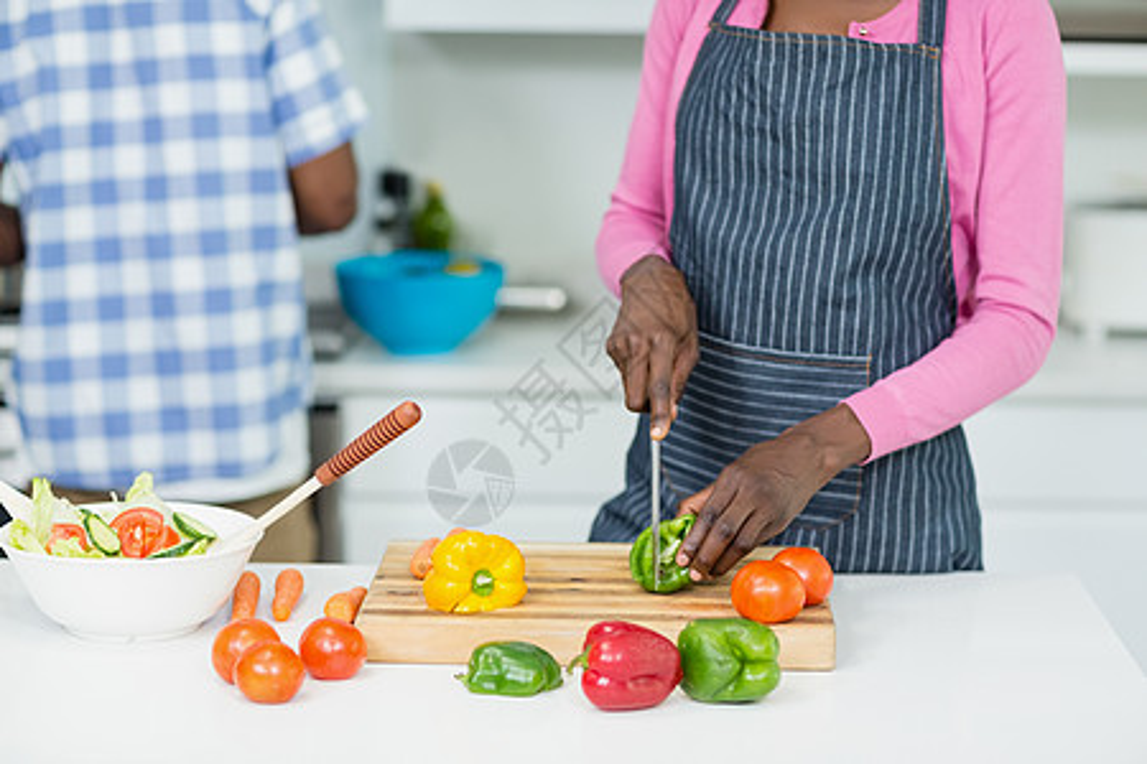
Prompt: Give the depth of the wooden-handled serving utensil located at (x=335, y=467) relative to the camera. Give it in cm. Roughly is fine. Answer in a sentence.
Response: The wooden-handled serving utensil located at (x=335, y=467) sits 212 cm from the camera.

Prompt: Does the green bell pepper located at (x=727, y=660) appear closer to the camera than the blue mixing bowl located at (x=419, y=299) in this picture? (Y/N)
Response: Y

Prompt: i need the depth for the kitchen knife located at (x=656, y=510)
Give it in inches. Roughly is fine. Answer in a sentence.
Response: Relative to the camera, the kitchen knife located at (x=656, y=510) sits at a depth of 87 in.

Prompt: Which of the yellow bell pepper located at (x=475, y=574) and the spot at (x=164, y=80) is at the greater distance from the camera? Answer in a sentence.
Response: Given the yellow bell pepper located at (x=475, y=574) and the spot at (x=164, y=80), the farther one from the lens is the spot at (x=164, y=80).

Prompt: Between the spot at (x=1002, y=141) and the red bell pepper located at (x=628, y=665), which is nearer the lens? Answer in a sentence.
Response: In this photo, of the red bell pepper located at (x=628, y=665) and the spot at (x=1002, y=141), the one closer to the camera is the red bell pepper located at (x=628, y=665).

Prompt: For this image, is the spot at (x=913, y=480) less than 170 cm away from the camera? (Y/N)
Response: N

